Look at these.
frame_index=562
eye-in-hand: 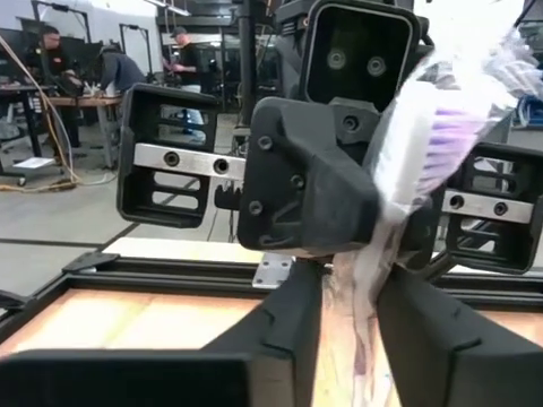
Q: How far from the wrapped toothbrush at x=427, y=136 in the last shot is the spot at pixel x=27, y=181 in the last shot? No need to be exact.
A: Looks like 4.8 m.
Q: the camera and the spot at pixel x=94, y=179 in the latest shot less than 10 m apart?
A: Yes
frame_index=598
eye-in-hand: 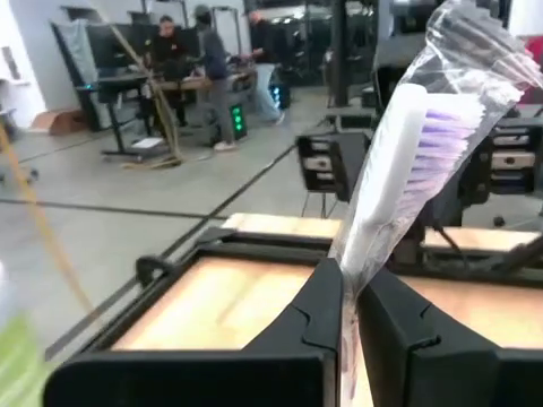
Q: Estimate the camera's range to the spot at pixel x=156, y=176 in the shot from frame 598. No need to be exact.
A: Around 4.1 m.
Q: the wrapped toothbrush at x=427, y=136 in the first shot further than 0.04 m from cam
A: Yes
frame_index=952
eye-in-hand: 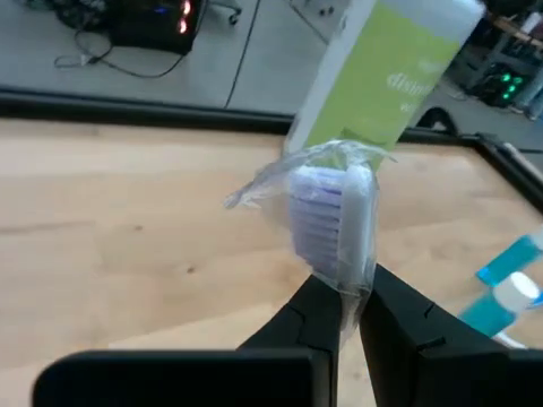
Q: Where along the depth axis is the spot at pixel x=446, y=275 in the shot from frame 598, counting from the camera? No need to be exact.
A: Roughly 0.5 m from the viewpoint.
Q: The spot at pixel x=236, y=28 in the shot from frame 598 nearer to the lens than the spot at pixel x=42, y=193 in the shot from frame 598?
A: No
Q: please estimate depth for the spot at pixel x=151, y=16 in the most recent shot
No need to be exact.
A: 2.2 m or so.
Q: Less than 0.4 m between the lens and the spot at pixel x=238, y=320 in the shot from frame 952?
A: Yes
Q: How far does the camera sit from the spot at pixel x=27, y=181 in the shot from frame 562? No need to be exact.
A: It's about 4.1 m away.
